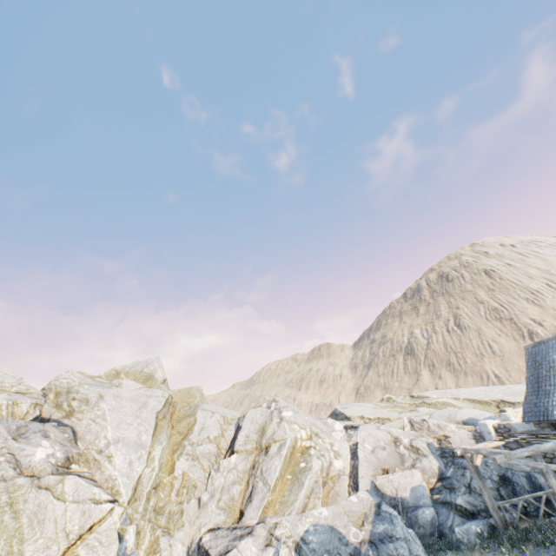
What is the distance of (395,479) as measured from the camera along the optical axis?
47.6ft

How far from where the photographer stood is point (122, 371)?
20.3 metres

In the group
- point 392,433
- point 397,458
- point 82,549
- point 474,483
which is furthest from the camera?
point 392,433

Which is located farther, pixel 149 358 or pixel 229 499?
pixel 149 358

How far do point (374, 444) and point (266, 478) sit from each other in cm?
735

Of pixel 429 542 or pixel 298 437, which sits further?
pixel 298 437

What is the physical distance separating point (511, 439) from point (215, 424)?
1622 centimetres

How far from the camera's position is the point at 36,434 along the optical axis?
43.5ft

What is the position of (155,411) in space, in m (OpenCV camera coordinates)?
(-7.68, 8.33, 17.36)

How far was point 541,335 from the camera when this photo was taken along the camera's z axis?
172 ft

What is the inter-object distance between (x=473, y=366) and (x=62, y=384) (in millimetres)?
67244

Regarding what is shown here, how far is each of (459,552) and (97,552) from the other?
13.8 m

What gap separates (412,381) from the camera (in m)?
65.2

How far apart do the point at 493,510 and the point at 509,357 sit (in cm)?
5534

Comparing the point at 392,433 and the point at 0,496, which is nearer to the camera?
the point at 0,496

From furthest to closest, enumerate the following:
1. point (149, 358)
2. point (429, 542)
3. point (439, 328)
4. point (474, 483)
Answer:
1. point (439, 328)
2. point (149, 358)
3. point (474, 483)
4. point (429, 542)

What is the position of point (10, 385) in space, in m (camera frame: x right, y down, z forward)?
(-16.02, 6.43, 16.67)

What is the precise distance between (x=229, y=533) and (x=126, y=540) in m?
4.10

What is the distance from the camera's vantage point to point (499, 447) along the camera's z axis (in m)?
16.3

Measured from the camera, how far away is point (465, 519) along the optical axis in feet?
40.3

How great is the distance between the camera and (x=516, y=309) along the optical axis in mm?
62125

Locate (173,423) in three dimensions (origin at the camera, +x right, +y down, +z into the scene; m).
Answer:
(-7.00, 9.72, 18.58)

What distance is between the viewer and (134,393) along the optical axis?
58.1 feet
